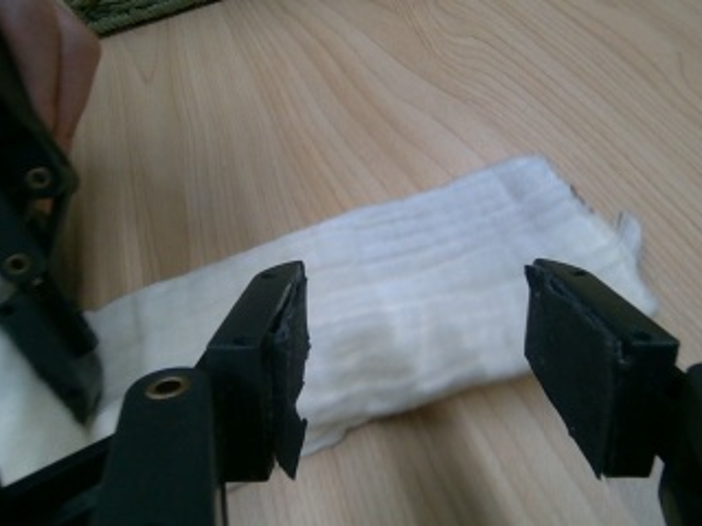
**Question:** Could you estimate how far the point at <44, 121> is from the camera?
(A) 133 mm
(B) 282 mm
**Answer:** A

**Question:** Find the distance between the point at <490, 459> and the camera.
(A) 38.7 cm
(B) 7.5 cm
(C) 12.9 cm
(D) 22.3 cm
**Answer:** C

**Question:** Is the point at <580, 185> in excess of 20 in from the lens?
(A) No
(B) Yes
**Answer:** A

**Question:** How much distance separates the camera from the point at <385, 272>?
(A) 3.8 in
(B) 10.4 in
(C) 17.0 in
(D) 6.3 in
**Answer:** D

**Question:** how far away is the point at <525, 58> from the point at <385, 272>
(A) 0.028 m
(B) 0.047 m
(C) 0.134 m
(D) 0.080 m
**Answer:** C

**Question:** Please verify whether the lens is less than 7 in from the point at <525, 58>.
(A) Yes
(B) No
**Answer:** B

